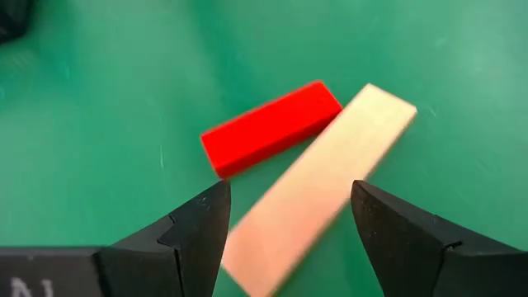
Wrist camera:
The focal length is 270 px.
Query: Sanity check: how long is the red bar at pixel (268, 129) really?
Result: 74mm
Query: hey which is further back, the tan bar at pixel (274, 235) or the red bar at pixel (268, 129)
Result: the red bar
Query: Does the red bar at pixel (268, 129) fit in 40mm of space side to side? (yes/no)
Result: yes
